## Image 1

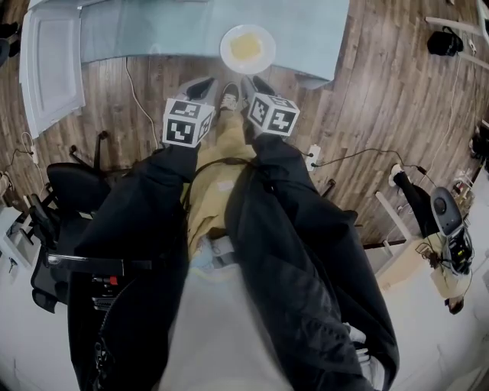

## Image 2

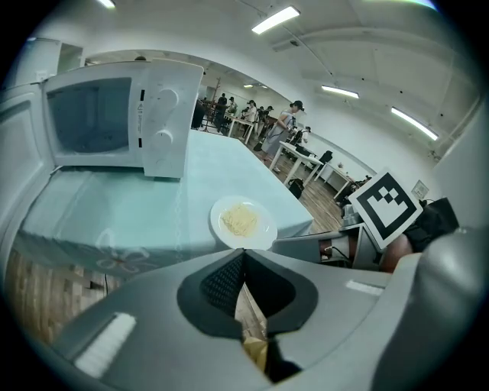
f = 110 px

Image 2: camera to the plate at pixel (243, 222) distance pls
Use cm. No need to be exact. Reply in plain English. The depth is 24 cm.
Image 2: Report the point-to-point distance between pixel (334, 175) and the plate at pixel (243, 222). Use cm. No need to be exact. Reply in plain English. Looks like 475 cm.
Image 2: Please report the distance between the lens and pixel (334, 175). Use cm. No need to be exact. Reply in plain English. Its depth is about 359 cm.
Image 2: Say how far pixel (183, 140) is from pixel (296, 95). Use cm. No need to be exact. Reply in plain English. ~527 cm
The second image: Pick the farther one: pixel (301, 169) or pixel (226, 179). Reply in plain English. Looks like pixel (301, 169).
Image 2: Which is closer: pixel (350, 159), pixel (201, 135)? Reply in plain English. Pixel (201, 135) is the nearer one.
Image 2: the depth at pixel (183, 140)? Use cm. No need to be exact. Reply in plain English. It's about 21 cm away.
